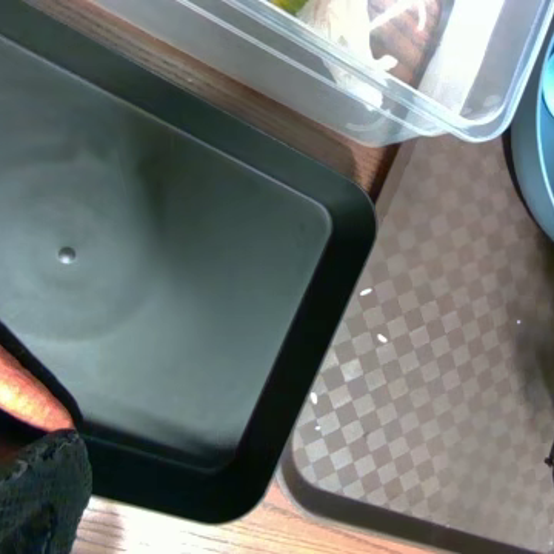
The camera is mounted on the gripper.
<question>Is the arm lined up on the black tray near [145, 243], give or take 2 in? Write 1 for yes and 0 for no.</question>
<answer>0</answer>
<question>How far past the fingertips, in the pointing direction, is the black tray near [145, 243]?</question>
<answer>About 6.8 in.</answer>
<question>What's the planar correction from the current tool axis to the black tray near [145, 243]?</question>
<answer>Left by 3.5 in and down by 1.1 in.</answer>
